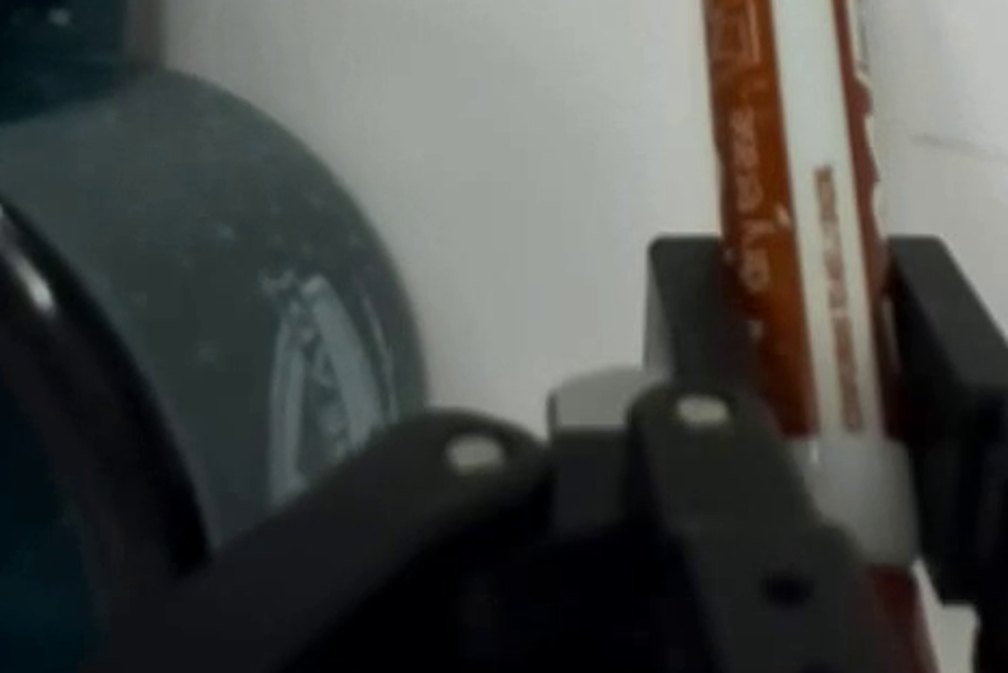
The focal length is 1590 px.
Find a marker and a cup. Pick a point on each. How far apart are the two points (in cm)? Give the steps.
Marker: at (788, 78), depth ≈ 16.6 cm
Cup: at (191, 230), depth ≈ 14.9 cm
Gap in the image plane ≈ 6.1 cm
Depth gap = 16.6 - 14.9 = 1.7 cm
Total distance = sqrt(gap in the image plane^2 + depth gap^2) = sqrt(6.1^2 + 1.7^2) = 6.3 cm
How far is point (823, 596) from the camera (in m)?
0.097
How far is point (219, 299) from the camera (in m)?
0.144
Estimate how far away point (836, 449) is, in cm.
15.1
